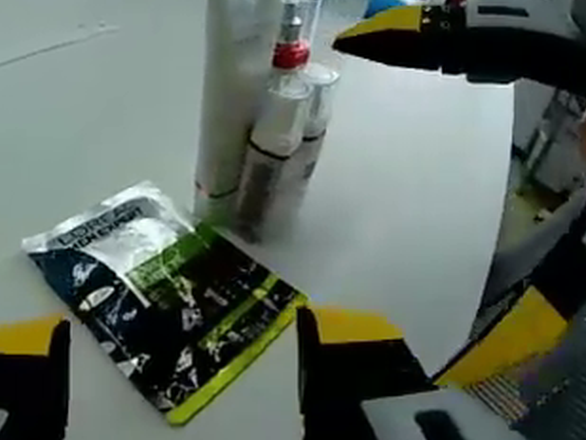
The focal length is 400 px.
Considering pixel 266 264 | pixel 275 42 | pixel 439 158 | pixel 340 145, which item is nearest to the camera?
pixel 275 42

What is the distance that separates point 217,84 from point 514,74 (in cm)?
16.0

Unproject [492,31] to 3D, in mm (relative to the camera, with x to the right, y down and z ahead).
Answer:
(97, -76, 154)

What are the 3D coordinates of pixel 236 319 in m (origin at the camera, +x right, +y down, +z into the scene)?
(-0.033, 0.063, 0.247)

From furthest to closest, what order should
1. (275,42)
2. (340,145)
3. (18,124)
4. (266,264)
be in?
(340,145) → (18,124) → (266,264) → (275,42)

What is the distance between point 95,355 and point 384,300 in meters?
0.196

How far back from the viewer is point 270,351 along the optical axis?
0.241m

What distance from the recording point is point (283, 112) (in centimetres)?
22.3

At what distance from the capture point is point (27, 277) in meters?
0.219

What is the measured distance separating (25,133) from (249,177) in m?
0.226

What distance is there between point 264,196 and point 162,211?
0.276ft

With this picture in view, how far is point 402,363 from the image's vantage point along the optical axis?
3.35 inches

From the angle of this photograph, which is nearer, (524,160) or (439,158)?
(439,158)

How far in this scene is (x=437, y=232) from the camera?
0.354 metres

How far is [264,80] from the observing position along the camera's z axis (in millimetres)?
228

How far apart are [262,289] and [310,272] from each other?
1.60 inches

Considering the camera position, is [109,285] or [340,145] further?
[340,145]

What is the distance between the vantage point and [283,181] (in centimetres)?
25.6

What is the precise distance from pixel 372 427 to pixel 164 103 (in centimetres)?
39.3

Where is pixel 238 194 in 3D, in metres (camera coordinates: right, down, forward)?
(-0.038, -0.018, 0.275)

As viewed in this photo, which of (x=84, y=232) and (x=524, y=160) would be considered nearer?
(x=84, y=232)

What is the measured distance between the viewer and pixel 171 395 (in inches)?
7.96

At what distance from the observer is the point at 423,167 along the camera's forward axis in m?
0.423
